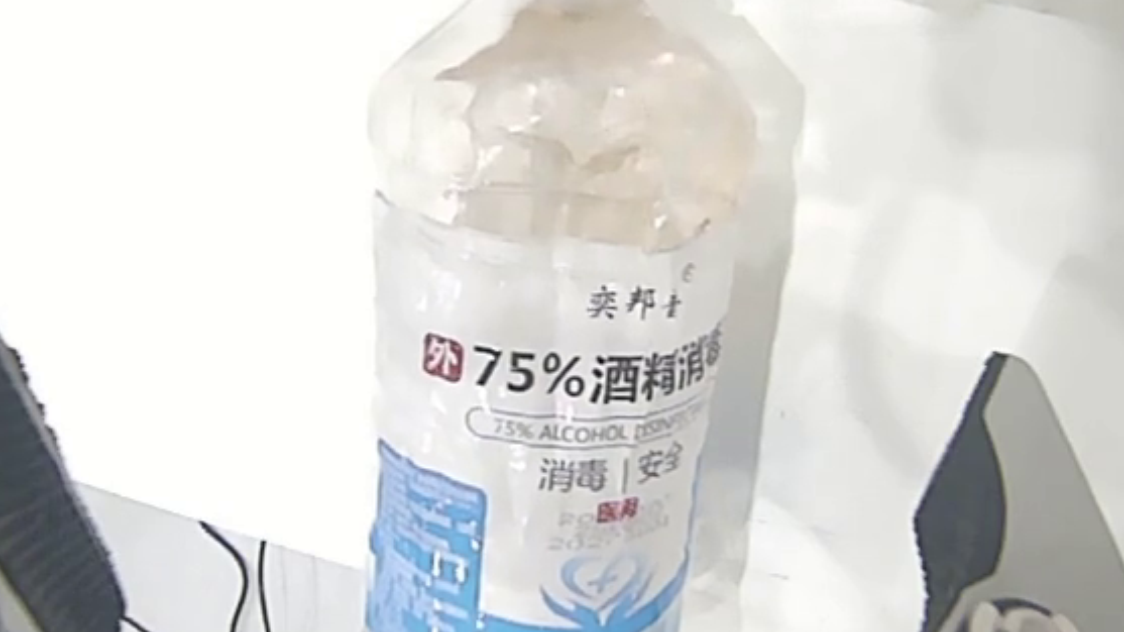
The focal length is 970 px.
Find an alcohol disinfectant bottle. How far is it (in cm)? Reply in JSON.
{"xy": [559, 291], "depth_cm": 14.8}
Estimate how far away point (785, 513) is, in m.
0.21
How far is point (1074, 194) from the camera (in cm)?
16.3
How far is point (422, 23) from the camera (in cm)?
20.5
